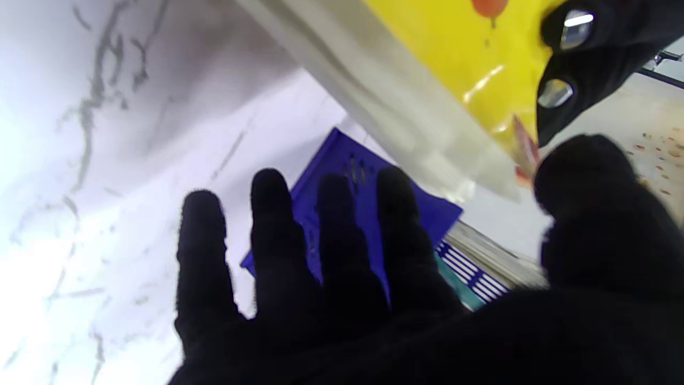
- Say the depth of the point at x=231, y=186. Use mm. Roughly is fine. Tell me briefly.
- About 204 mm.
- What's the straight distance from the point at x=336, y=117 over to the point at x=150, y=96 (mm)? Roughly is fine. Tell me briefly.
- Roughly 154 mm in a straight line.
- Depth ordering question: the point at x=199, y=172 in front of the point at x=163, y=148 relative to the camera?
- no
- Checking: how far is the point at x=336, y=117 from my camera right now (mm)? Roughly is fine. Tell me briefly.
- Somewhere near 259 mm.
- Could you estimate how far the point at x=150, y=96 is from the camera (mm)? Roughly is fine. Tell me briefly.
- I'd estimate 134 mm.
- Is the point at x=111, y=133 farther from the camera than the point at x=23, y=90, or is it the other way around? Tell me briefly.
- The point at x=111, y=133 is further.
